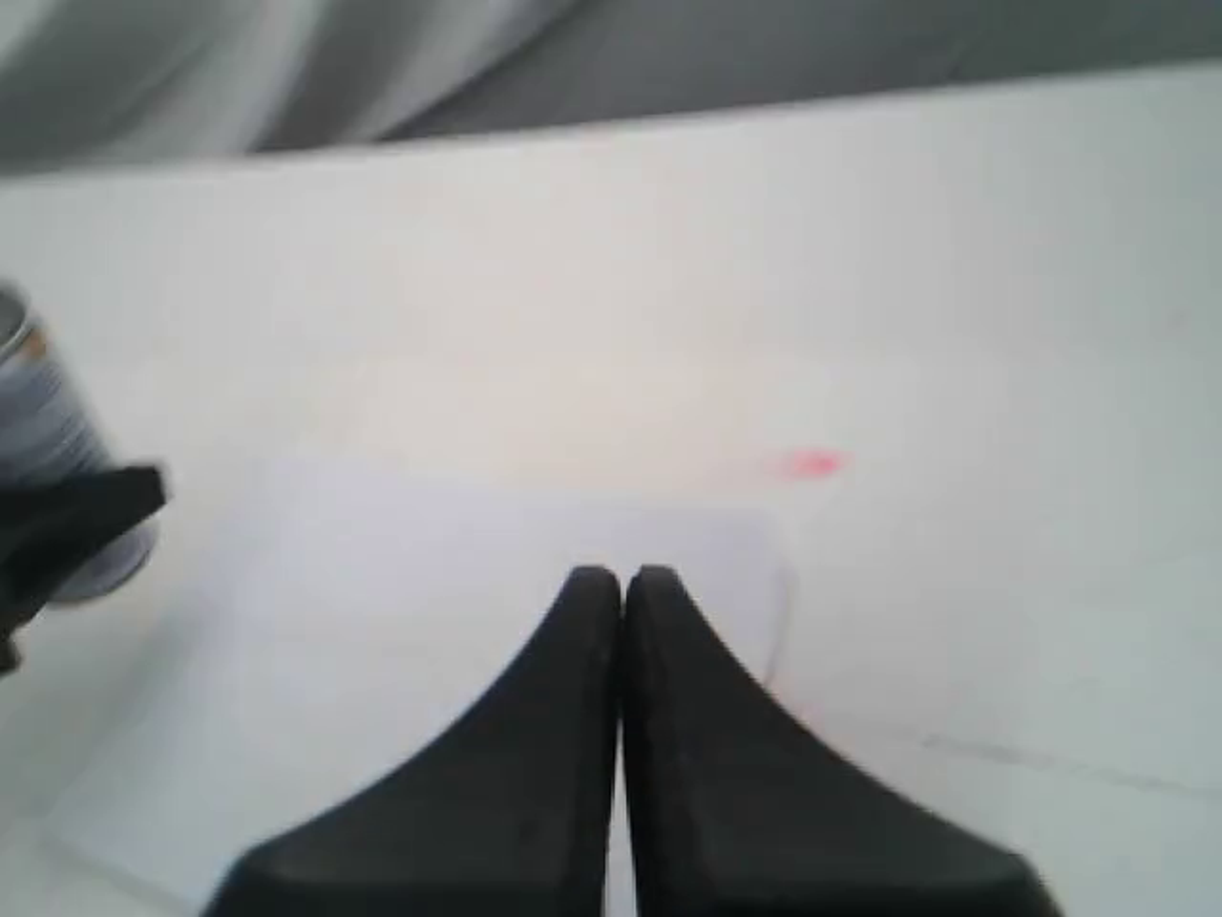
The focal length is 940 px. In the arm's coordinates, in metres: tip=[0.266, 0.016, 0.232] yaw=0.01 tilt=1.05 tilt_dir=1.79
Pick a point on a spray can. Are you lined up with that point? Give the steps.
Spray can: pixel (52, 444)
Where the gripper would land if it went straight down: below the image
Error right in the image: about -0.263 m
Error up in the image: about 0.170 m
Image right, in the arm's axes = (cos(yaw), sin(yaw)) = (cos(0.01), sin(0.01)) = (1.000, 0.010)
Image up, in the arm's axes = (-sin(yaw), cos(yaw)) = (-0.010, 1.000)
Move = error right * image right + error up * image up = -0.263 * (1.000, 0.010) + 0.170 * (-0.010, 1.000) = (-0.265, 0.167) m
Goal = tip + move = (0.266, 0.016) + (-0.265, 0.167) = (0.001, 0.183) m
Length of the move = sqrt((-0.265)^2 + 0.167^2) = 0.313 m
Lined up (within 0.02 m)? 0.313 >= 0.02, so no
